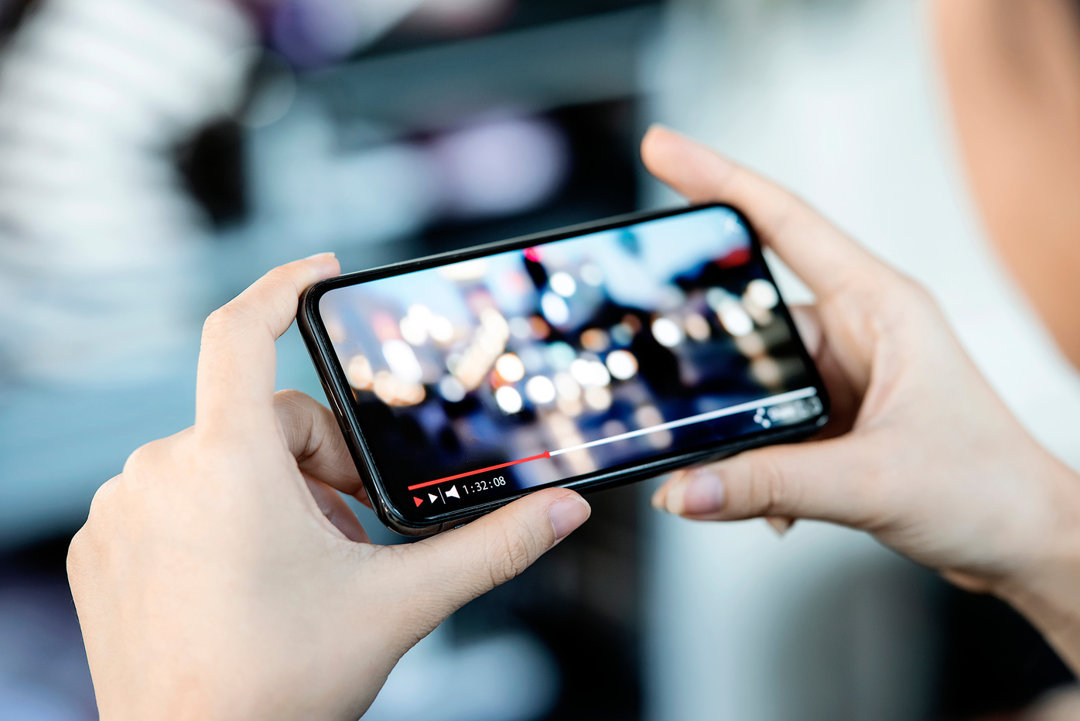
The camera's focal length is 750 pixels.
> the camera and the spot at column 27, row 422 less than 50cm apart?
Yes.
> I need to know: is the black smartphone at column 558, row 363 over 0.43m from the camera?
No.
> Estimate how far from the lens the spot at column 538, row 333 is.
Roughly 22.6cm.
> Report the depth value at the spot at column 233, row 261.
Roughly 31.1cm.
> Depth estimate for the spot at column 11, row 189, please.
Roughly 27.9cm.
